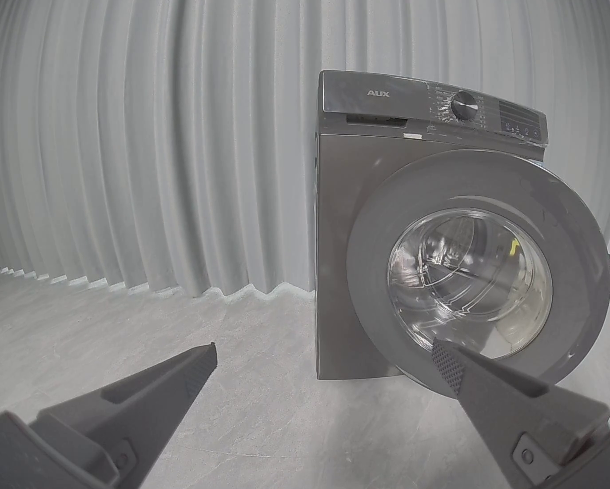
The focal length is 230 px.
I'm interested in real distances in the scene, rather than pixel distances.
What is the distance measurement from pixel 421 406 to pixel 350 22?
137.7cm

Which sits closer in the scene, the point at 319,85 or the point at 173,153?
the point at 319,85

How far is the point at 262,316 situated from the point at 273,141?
75.1 cm

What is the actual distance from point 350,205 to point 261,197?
599 millimetres

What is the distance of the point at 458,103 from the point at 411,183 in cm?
19.6

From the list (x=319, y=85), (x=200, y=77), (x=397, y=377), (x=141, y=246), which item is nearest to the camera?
(x=319, y=85)

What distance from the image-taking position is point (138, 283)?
3.686ft

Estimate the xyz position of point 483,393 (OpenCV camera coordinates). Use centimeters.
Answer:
(6.1, 5.3, 5.9)

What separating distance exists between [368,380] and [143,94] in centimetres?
144.3

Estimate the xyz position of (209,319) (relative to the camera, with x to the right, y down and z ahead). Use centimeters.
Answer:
(-42.4, 33.2, 96.5)

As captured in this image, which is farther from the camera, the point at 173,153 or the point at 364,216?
the point at 173,153

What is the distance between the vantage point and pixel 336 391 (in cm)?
64.6

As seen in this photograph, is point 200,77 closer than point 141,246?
Yes

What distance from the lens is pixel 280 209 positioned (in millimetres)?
1014

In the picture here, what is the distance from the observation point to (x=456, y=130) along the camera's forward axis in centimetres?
37.7

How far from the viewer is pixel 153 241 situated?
40.60 inches

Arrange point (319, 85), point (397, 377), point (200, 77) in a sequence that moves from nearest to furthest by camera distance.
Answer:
1. point (319, 85)
2. point (397, 377)
3. point (200, 77)

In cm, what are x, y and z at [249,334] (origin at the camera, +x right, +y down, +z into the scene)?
(-22.3, 36.2, 88.7)

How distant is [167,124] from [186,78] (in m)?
0.216

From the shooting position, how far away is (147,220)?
98.7 cm

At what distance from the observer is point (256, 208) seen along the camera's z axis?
3.205 ft

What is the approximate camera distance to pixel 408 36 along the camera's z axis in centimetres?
69.1

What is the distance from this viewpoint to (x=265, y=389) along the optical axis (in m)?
0.658
